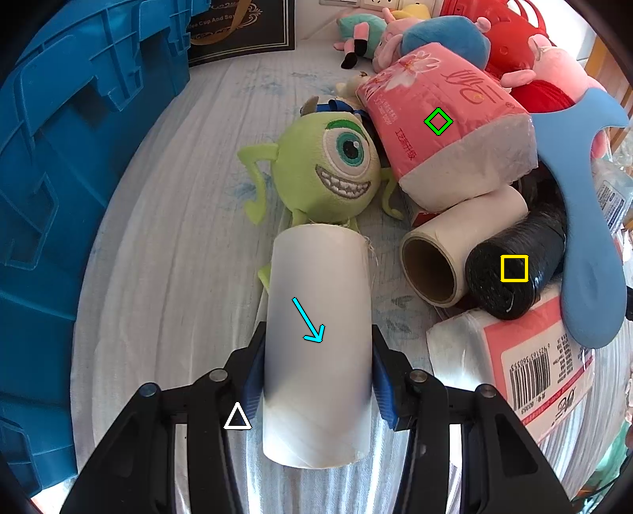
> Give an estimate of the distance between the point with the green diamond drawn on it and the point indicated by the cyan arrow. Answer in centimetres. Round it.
12 centimeters.
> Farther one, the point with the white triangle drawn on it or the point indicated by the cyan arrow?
The point indicated by the cyan arrow.
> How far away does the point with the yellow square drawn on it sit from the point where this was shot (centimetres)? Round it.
7 centimeters.
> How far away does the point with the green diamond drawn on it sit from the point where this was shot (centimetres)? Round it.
10 centimeters.
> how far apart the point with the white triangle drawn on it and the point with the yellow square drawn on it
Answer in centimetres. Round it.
11 centimeters.
